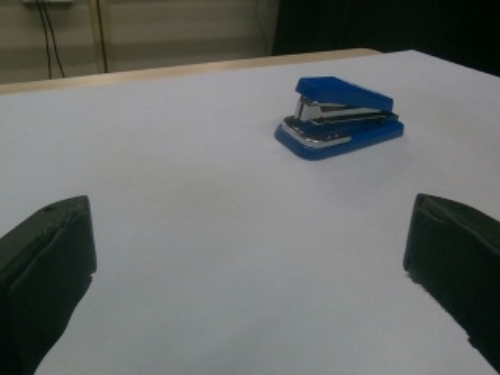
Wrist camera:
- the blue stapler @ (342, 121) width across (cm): 6.6
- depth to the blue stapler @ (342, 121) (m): 0.309
